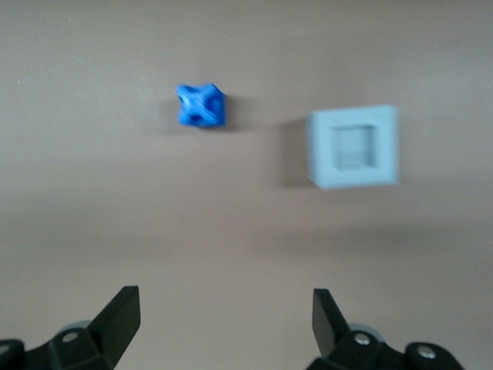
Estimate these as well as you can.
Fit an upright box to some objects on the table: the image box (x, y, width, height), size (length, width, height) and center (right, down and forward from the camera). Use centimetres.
blue plastic star block: [176, 83, 50, 45]; [5.5, 4.9, 7.1]; [-5.4, -9.9, 38.1] cm
light blue square block: [307, 106, 91, 83]; [10.4, 9.7, 6.6]; [13.6, -4.7, 38.2] cm

